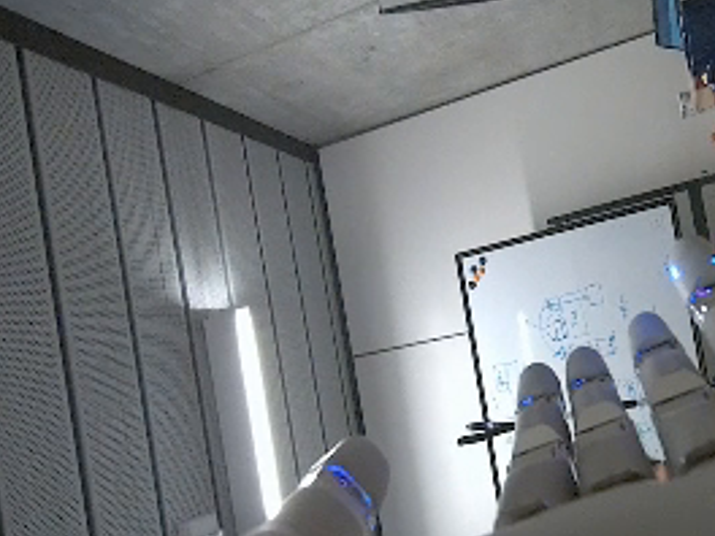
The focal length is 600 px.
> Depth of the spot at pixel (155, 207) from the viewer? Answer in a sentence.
The spot at pixel (155, 207) is at a depth of 78.2 inches.
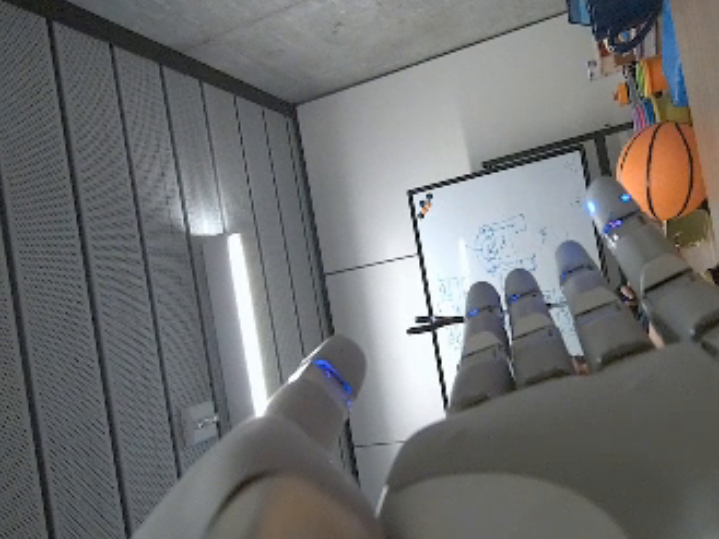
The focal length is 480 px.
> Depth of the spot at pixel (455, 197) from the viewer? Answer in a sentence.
The spot at pixel (455, 197) is at a depth of 80.2 inches.
